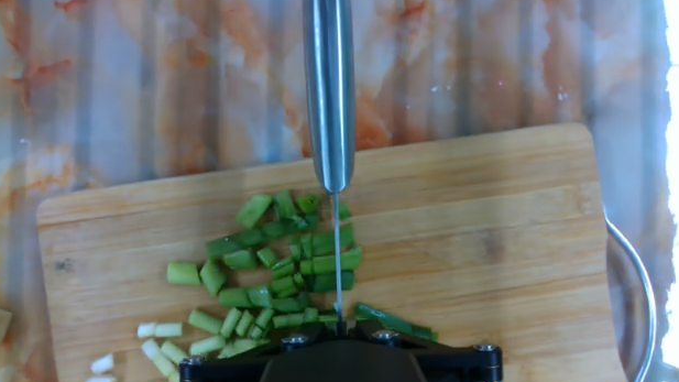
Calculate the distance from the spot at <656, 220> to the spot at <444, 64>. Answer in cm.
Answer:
16.9
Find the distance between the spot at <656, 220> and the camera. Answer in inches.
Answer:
12.5
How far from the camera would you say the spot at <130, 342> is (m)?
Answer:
0.297
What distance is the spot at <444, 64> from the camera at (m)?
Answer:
0.321
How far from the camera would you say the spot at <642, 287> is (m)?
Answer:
0.313
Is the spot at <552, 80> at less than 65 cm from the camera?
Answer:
Yes
